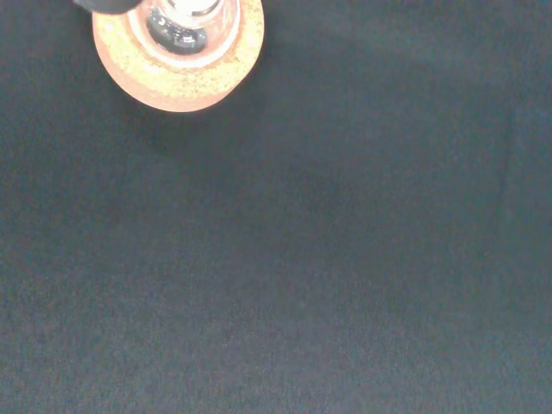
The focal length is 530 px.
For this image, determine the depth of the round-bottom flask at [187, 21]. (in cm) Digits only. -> 23.1
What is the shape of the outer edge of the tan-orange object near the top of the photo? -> Its visible outer edge is circular.
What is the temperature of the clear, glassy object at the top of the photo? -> The temperature of the object cannot be determined from the photo.
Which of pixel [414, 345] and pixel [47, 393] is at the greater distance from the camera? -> pixel [414, 345]
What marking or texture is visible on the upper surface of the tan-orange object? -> Its upper surface has a speckled, grainy appearance.
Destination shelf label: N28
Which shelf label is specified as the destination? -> Shelf N28
